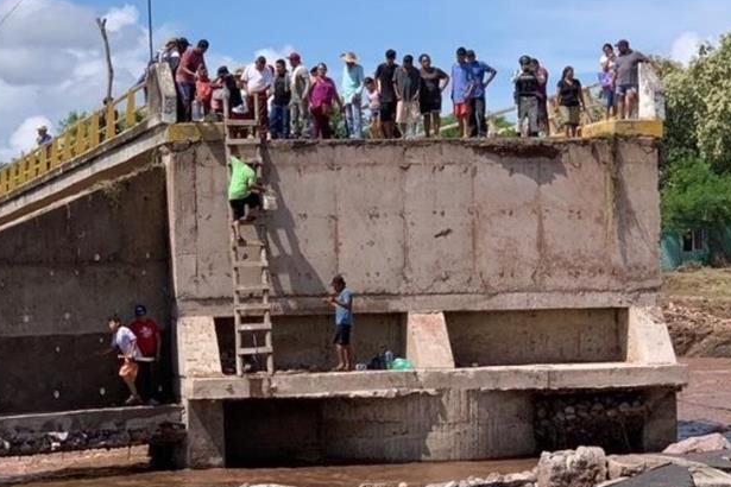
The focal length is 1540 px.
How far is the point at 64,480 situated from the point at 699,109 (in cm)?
3931

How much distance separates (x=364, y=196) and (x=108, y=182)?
135 inches

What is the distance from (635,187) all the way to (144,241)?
22.2 feet

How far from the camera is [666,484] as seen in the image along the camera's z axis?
13023mm

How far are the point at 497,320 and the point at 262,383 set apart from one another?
12.6 ft

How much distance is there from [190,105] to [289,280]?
2.75 metres

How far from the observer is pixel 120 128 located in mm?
25193

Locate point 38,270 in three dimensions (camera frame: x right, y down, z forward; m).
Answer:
(-4.22, 0.35, 19.96)

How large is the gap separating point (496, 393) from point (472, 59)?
519 centimetres

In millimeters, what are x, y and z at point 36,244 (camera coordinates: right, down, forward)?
(-4253, 8, 19990)

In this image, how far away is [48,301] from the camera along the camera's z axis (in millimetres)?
19998

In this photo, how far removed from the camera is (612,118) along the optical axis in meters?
22.0

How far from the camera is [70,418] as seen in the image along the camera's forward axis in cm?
1901

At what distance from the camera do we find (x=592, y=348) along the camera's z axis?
21482 mm

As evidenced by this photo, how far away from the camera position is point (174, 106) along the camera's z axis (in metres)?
20.5

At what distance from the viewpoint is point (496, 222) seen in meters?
21.0

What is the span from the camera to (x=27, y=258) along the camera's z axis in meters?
19.9

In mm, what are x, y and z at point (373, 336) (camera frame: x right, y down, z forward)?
(113, 1272, 21021)
